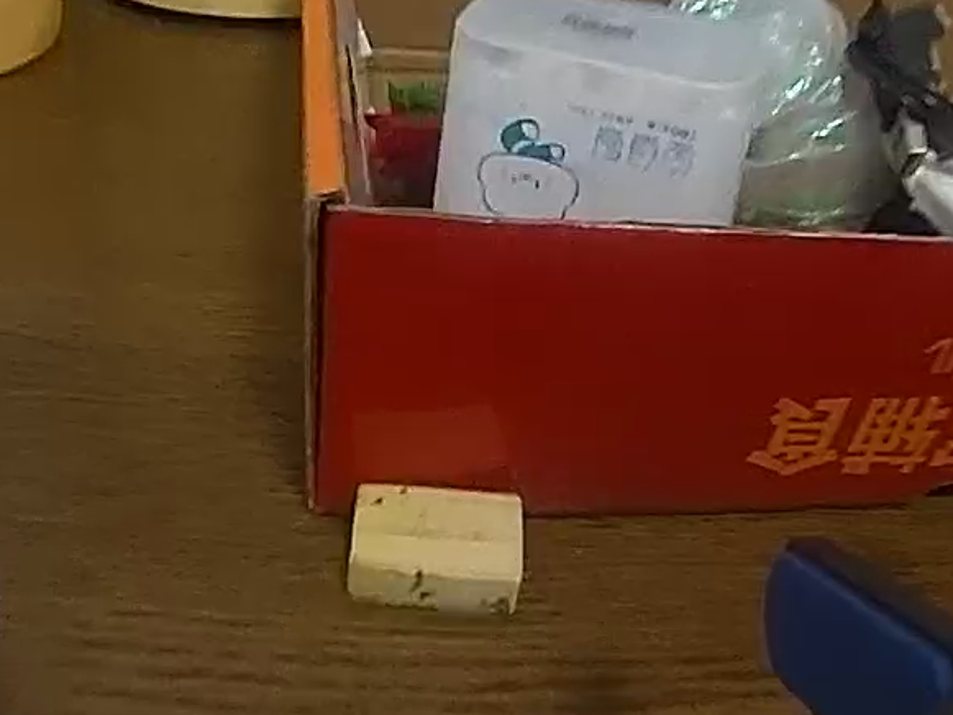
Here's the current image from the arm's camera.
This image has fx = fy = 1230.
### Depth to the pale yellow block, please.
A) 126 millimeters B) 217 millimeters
B

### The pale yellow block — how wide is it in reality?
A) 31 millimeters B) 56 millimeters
A

